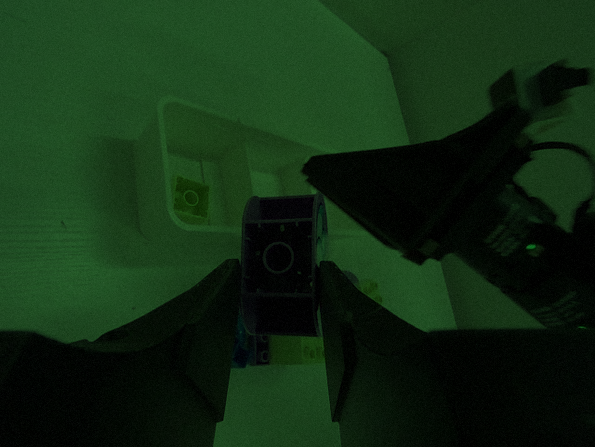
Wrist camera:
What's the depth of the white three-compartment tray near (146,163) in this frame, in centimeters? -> Around 26.2 cm
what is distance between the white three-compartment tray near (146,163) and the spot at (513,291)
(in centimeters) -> Around 26.5 cm
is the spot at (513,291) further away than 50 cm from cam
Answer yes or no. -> No
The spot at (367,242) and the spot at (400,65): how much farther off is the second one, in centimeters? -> Around 32.2 cm
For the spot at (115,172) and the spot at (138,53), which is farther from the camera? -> The spot at (138,53)
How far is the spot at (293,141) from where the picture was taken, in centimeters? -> Around 34.9 cm
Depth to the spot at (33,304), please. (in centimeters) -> Around 21.3 cm
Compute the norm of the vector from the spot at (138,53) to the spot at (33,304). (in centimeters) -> Around 22.3 cm
